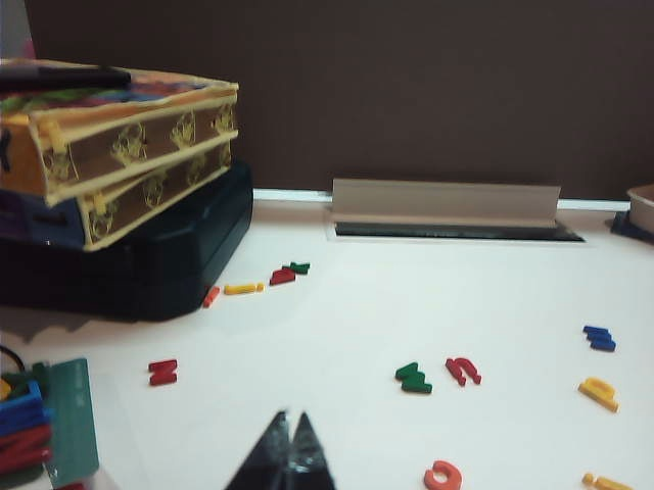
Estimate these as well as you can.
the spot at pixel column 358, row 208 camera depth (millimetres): 727
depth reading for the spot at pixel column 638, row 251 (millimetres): 660
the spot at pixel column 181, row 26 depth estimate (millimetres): 639
